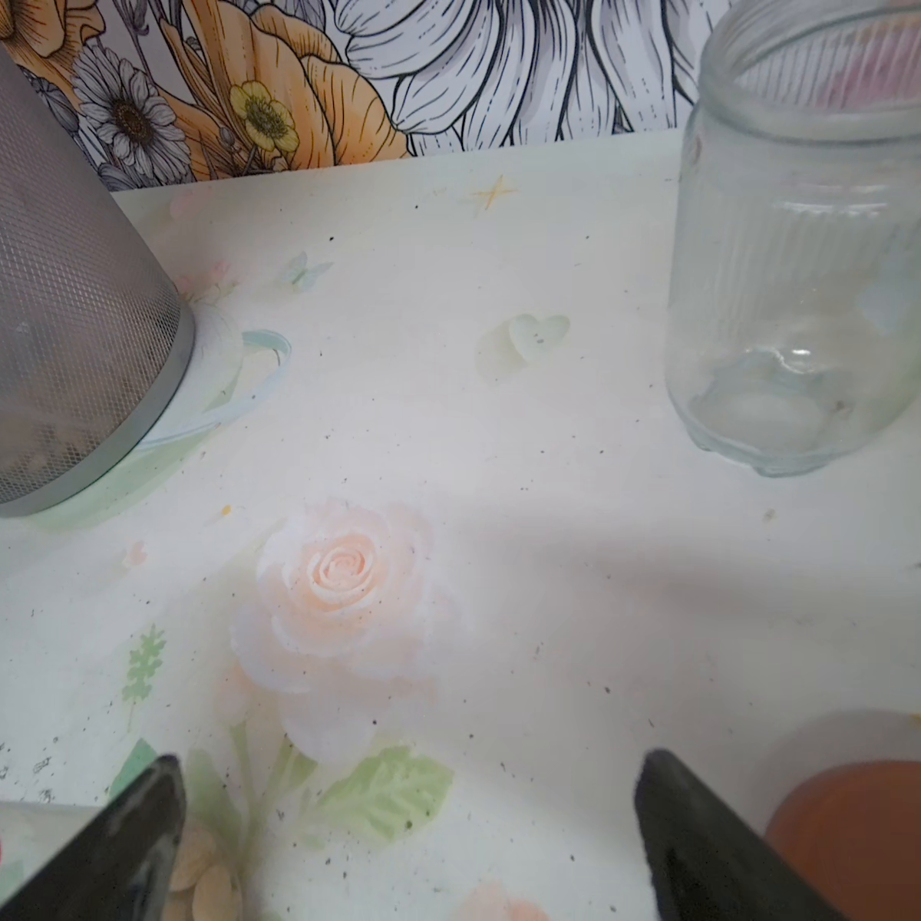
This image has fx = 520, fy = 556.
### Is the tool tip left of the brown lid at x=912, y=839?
yes

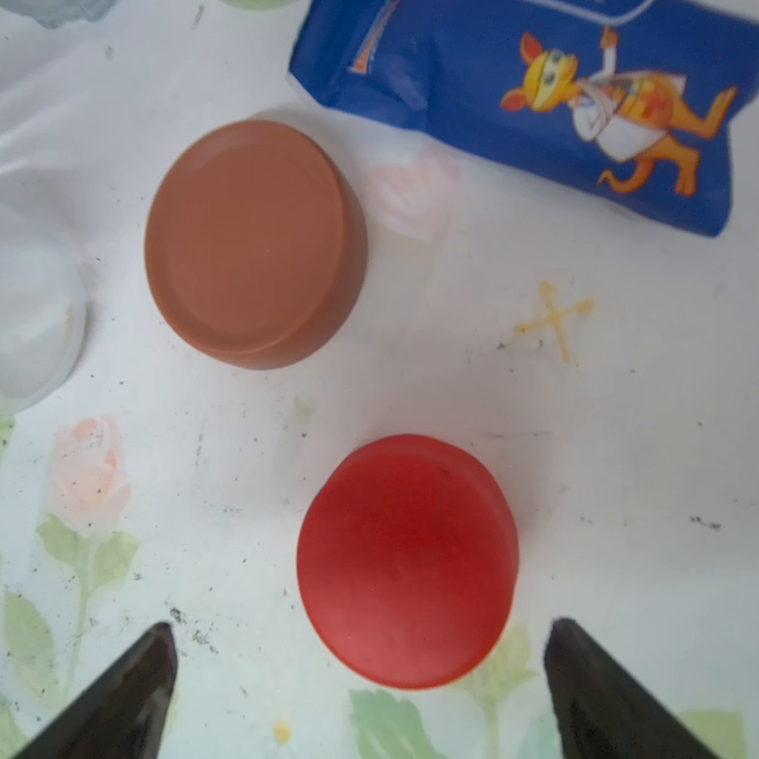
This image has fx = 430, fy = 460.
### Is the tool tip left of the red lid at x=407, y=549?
yes

